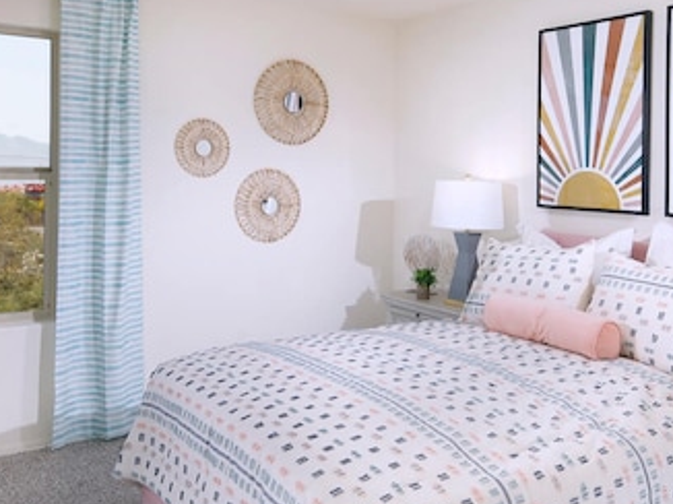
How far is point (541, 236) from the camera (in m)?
3.957
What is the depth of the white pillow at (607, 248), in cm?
356.1
